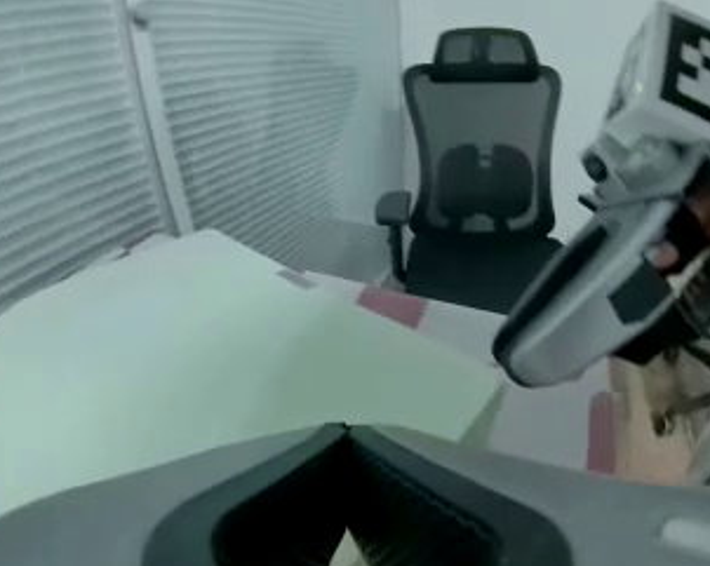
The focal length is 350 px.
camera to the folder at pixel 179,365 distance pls 18.6 centimetres
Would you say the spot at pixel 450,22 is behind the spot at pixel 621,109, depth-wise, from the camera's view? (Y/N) Y
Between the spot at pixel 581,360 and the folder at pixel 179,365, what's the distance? 20.4 centimetres
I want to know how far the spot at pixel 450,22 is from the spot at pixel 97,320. 143.4 centimetres
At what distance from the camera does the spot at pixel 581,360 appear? 14.3 centimetres
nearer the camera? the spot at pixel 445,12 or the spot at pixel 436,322 The spot at pixel 436,322
